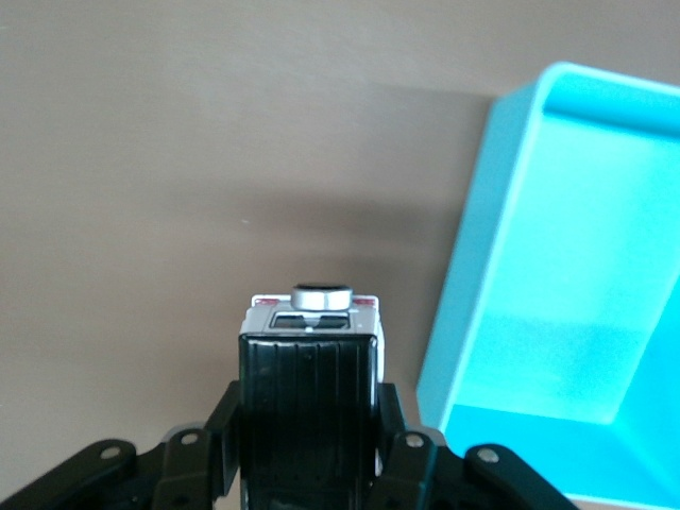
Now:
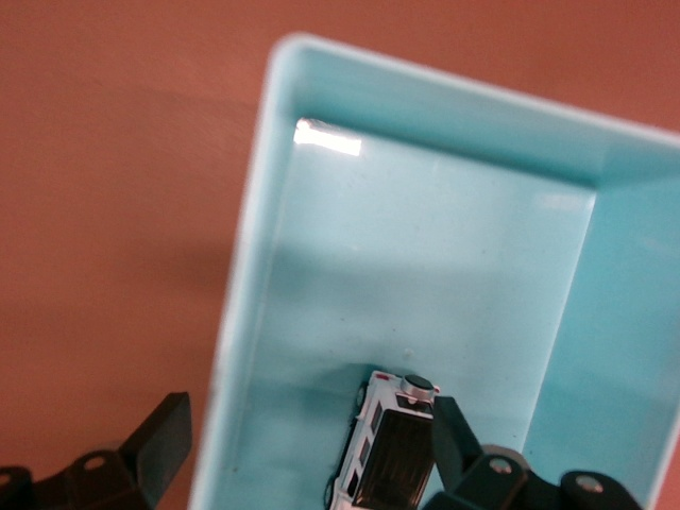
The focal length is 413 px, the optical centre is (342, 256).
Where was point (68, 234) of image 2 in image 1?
[319, 197]
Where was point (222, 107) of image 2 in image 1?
[437, 96]
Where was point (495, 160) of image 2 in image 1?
[651, 130]
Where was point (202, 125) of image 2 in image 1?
[421, 111]
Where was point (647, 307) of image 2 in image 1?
out of view
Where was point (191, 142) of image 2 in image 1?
[412, 124]
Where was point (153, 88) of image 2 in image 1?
[386, 83]
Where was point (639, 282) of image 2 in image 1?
out of view
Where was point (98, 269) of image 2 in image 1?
[339, 223]
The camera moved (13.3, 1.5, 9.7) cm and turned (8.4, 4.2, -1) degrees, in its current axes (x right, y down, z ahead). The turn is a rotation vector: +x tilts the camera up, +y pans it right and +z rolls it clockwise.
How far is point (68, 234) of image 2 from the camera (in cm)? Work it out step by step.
Same point in image 1: (319, 197)
Lens distortion: small
Without the rotation = (319, 197) rotated by (-8.4, -4.2, 1) degrees = (289, 257)
Disparity in x = 289 - 68 = 221 px
Pixels from centre = 289 - 342 = -53 px
Depth = (focal length * move right - pixels from centre * move ahead) / disparity = (413 * 13.3 - (-53) * 9.7) / 221 = (5492.9 - (-514.1)) / 221 = 6007 / 221 = 27.2 cm
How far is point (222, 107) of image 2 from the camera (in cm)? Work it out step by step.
Same point in image 1: (437, 96)
Lens distortion: small
Without the rotation = (437, 96) rotated by (-8.4, -4.2, 1) degrees = (404, 165)
Disparity in x = 404 - 222 = 182 px
Pixels from centre = 404 - 342 = 62 px
Depth = (focal length * move right - pixels from centre * move ahead) / disparity = (413 * 13.3 - 62 * 9.7) / 182 = (5492.9 - 601.4) / 182 = 4891.5 / 182 = 26.9 cm
